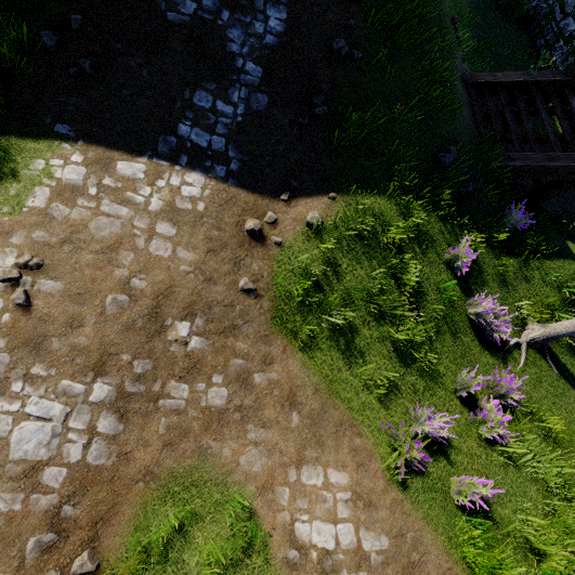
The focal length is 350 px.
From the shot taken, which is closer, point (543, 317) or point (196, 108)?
point (196, 108)

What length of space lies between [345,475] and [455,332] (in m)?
3.53

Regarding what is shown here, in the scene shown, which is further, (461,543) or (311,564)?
(461,543)

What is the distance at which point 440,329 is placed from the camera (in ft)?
22.5

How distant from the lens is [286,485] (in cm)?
493

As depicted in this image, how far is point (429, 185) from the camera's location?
280 inches

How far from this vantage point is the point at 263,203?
611 cm

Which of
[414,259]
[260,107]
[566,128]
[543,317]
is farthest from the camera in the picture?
[566,128]

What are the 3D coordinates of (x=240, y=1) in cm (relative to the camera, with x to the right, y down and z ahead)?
(-88, -533, 605)

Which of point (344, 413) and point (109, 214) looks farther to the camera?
point (344, 413)

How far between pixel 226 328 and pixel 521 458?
5.66 m

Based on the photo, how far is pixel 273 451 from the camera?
199 inches

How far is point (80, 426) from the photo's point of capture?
4224 mm

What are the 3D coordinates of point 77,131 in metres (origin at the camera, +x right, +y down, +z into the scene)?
(-3.27, -2.43, 5.03)

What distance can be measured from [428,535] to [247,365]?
341 cm

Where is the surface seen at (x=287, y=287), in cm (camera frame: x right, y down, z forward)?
(-2, -2, 599)

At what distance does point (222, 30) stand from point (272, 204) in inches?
129

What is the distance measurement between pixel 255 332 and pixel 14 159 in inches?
172

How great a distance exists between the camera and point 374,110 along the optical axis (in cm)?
674

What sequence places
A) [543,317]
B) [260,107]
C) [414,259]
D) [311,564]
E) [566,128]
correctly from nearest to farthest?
[311,564], [260,107], [414,259], [543,317], [566,128]

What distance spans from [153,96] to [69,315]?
3773 mm

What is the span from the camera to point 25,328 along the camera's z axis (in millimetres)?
4198

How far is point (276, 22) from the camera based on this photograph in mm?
6268
